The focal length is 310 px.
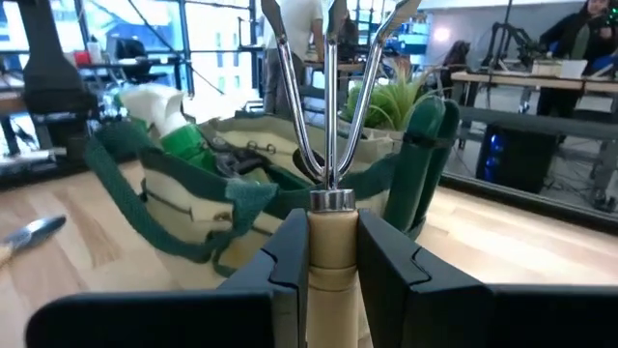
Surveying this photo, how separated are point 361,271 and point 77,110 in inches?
22.24

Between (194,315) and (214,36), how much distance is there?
4775 millimetres

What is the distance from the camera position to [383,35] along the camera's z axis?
4.03 inches

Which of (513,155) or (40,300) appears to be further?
(513,155)

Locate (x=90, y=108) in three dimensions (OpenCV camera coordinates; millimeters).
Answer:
(-350, -104, 503)

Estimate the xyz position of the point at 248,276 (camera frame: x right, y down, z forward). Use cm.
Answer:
(-1.1, 2.1, 6.2)

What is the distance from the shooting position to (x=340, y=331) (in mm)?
98

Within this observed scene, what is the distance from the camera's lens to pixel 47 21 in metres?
0.46

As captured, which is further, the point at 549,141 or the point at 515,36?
the point at 515,36

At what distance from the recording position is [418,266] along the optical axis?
6.7 centimetres

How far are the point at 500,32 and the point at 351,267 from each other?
11.863 feet

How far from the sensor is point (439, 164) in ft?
0.61

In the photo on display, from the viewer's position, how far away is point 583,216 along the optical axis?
0.40m

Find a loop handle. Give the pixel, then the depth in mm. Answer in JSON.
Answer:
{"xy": [127, 189], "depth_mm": 190}

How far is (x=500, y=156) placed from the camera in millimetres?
2534

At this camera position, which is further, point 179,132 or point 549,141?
point 549,141

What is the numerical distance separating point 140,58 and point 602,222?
13.372ft

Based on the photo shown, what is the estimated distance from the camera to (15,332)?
0.24 metres

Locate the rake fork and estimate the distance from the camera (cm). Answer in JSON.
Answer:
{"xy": [330, 106], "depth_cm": 10.1}
